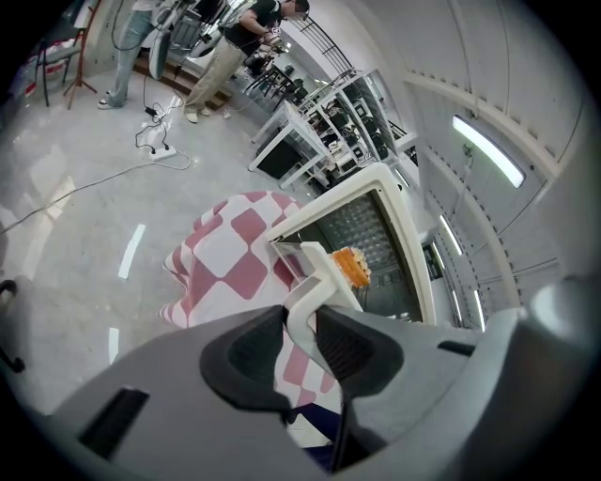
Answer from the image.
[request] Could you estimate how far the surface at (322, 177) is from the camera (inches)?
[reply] 103.9 inches
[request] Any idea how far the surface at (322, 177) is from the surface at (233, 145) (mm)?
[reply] 1734 millimetres
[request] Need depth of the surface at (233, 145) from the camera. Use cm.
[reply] 146.4 centimetres
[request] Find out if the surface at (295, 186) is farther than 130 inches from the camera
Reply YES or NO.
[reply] NO
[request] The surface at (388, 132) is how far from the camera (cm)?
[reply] 200.6 centimetres
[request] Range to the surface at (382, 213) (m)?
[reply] 0.202 metres
